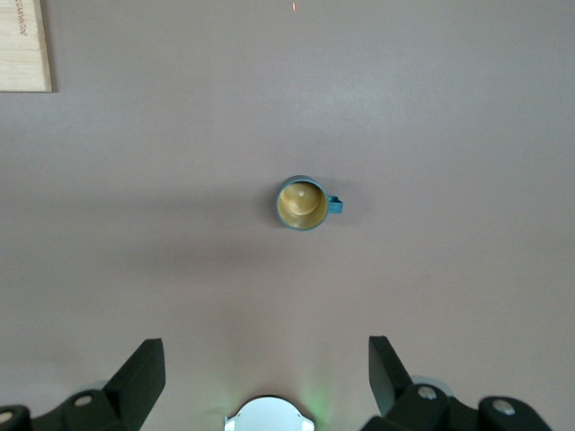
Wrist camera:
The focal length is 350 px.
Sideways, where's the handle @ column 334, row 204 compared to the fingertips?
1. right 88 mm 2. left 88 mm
1. right 88 mm

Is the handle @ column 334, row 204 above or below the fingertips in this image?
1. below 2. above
2. above

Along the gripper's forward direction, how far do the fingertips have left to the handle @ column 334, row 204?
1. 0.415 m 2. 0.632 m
1. 0.415 m

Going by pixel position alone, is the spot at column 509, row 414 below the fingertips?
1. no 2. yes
2. yes

